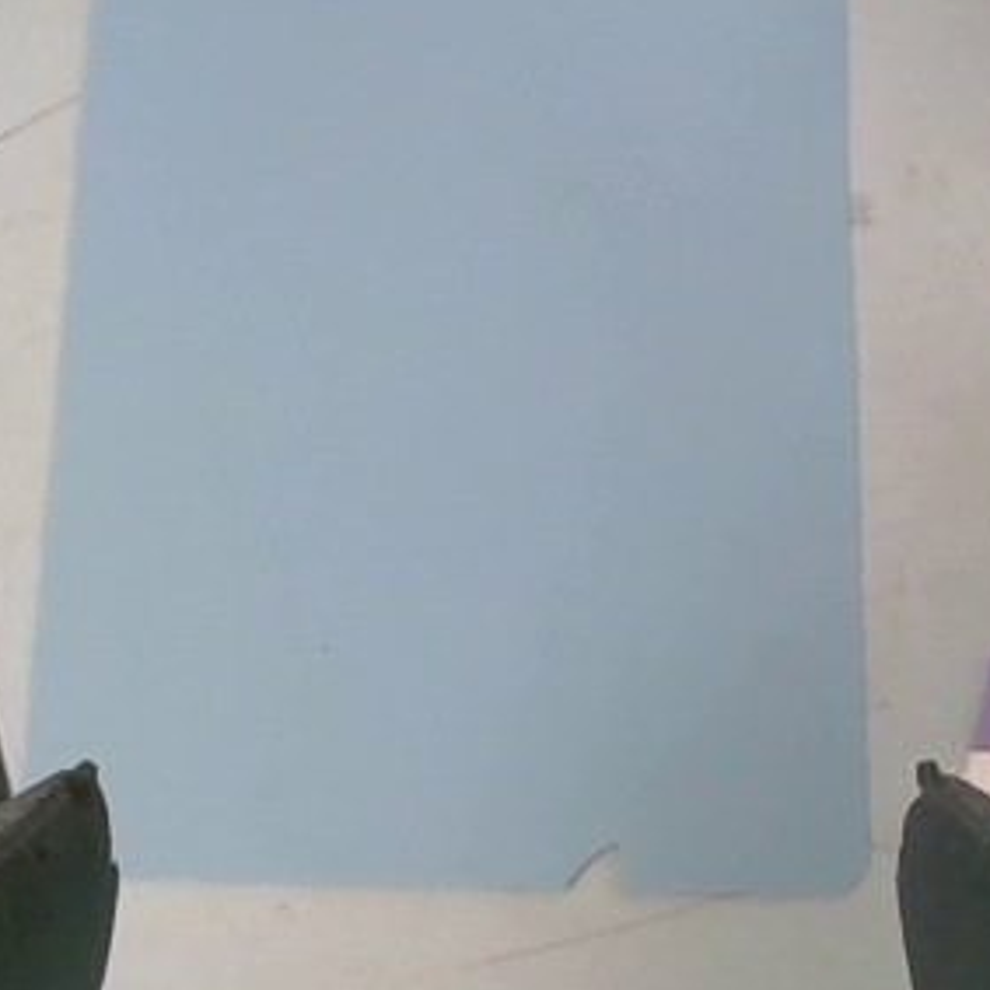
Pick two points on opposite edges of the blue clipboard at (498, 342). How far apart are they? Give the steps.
Real size: about 21.6 cm
Opposite edges: (65, 333), (852, 351)
Size in pixels = sqrt((852 - 65)^2 + (351 - 333)^2) = 787 px
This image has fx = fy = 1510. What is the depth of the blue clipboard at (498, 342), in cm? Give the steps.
Depth = focal length * real size / size in pixels = 1510 * 21.6 / 787 = 41.4 cm
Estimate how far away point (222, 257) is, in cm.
40.6
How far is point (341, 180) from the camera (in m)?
0.415
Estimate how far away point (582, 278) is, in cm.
42.1
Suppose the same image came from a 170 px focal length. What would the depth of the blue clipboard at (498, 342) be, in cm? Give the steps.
Depth = focal length * real size / size in pixels = 170 * 21.6 / 787 = 4.7 cm
